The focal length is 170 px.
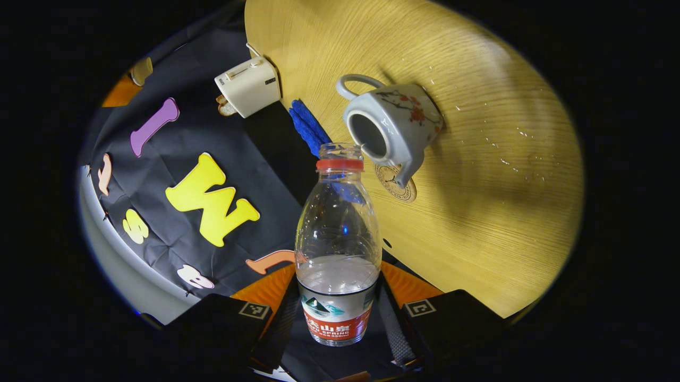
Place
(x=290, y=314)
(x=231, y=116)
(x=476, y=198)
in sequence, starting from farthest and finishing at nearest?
(x=231, y=116)
(x=476, y=198)
(x=290, y=314)

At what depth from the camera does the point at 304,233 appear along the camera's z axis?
97 millimetres

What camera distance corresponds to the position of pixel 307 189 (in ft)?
2.066

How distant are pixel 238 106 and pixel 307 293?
0.484 metres

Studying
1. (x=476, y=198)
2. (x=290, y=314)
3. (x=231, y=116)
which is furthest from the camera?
(x=231, y=116)

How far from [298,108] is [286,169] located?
286 millimetres

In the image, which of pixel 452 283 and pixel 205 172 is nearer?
pixel 452 283

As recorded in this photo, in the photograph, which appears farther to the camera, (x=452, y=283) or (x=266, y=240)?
(x=266, y=240)

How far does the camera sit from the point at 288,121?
57.1 cm

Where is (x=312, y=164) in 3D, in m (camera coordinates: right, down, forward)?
(-0.099, -0.132, 0.617)

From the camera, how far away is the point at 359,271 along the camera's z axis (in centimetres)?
9.1

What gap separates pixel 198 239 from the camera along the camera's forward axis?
0.552 meters

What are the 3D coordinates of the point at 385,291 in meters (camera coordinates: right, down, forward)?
(0.029, 0.068, 0.086)

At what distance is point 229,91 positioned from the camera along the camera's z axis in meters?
0.274

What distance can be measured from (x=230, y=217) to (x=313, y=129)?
19.72 inches

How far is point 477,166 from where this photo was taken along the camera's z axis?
10.2cm

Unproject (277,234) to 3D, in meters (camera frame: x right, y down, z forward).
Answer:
(-0.250, 0.179, 0.639)

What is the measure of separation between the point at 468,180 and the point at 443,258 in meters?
0.230

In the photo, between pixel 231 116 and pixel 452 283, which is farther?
pixel 231 116

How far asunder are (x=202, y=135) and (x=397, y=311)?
32.13 inches

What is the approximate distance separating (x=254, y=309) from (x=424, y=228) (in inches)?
11.17

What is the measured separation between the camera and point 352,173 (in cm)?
9.6

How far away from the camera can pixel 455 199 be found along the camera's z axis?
0.154 meters
